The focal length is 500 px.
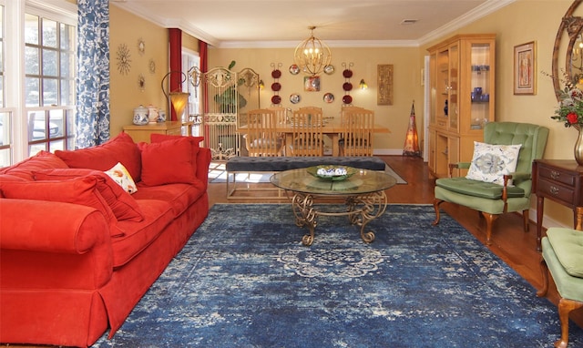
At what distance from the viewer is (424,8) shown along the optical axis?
679 centimetres

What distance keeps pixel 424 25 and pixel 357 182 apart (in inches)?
193

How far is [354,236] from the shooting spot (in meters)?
4.49

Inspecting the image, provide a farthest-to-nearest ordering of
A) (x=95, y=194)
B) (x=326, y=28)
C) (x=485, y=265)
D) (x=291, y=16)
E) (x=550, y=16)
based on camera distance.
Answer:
(x=326, y=28) > (x=291, y=16) > (x=550, y=16) > (x=485, y=265) > (x=95, y=194)

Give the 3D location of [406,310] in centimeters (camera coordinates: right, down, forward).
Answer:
(67, 80, 293)

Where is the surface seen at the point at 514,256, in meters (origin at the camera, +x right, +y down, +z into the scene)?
(1.77, 0.65, 3.97)

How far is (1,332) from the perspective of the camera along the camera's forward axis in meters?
2.52

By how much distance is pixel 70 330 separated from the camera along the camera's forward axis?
98.2 inches

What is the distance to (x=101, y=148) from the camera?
13.6 ft

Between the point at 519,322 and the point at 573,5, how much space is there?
119 inches

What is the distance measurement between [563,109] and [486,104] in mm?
2355

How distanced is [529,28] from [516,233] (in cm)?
222

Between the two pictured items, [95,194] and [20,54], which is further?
[20,54]

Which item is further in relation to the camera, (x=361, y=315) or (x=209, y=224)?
(x=209, y=224)

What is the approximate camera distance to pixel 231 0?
20.6 ft

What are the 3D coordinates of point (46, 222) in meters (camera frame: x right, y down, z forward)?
(-1.13, 0.22, 2.29)

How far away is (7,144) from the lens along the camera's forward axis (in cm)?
418

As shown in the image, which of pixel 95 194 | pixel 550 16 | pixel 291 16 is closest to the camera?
pixel 95 194

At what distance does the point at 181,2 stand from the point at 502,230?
470cm

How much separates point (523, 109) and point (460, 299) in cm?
315

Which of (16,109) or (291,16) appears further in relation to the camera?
(291,16)

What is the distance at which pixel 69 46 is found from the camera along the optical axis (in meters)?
5.22

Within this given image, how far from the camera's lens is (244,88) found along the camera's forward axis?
1081 centimetres
